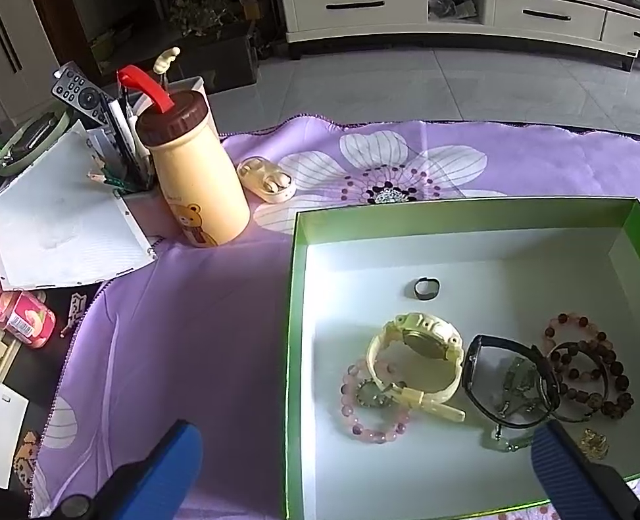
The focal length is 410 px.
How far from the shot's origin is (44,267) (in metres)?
0.290

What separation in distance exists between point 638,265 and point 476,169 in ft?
0.644

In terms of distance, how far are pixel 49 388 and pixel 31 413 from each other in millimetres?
35

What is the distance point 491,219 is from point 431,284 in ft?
0.233

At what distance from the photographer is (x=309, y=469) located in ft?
0.782

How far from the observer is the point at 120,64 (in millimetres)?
2324

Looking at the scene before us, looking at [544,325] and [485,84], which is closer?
[544,325]

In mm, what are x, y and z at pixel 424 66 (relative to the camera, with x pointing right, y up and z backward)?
(411, 821, -1518)

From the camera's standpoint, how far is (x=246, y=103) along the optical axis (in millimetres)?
1524

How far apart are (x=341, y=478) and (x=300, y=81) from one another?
5.248 feet

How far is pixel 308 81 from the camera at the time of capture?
1.557 metres

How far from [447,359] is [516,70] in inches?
65.60

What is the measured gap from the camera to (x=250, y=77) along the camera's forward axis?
1586 millimetres

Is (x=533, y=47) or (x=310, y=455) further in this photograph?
(x=533, y=47)

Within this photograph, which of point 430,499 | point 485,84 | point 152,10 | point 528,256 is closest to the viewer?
point 430,499

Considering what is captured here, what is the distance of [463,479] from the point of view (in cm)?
21.8

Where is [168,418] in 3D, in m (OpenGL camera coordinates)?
(-0.119, -0.118, -0.279)

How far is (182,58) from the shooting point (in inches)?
58.82

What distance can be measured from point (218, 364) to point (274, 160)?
249 millimetres

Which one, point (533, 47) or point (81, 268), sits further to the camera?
point (533, 47)

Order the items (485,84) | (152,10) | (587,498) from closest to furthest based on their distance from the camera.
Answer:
(587,498) → (485,84) → (152,10)

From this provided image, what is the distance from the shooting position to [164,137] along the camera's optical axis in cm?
29.4

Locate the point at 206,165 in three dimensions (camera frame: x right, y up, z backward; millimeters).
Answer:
(-97, 81, -330)
